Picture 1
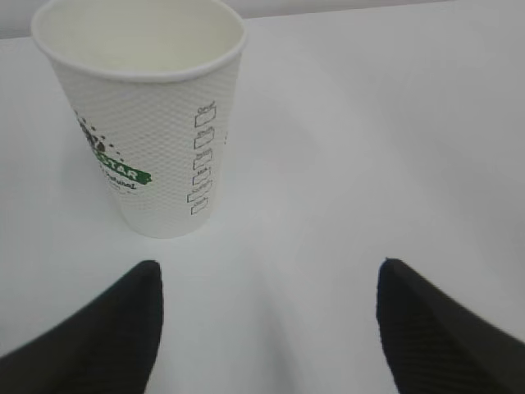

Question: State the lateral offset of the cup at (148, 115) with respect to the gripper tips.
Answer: left by 1.9 inches

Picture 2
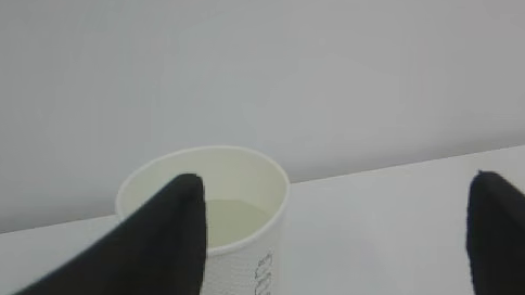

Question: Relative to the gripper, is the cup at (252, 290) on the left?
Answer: yes

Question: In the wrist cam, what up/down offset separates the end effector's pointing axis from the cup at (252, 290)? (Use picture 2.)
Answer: down by 4.6 inches

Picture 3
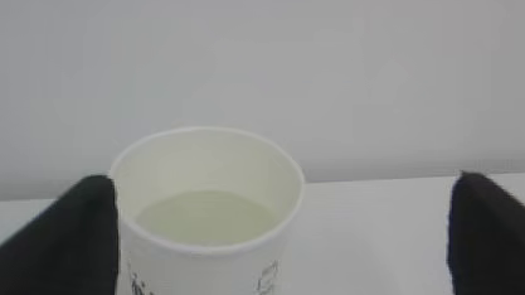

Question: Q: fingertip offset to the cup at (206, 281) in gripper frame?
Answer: left by 1.1 inches, down by 3.6 inches, forward by 3.5 inches

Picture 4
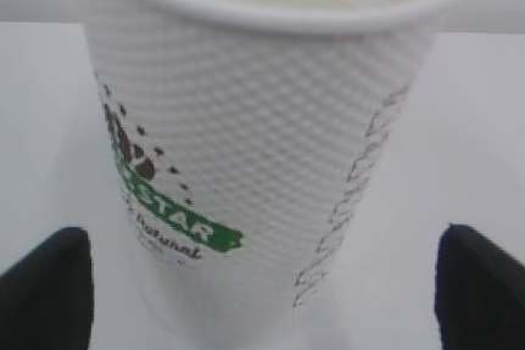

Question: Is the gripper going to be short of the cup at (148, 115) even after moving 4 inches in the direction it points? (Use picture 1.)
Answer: no

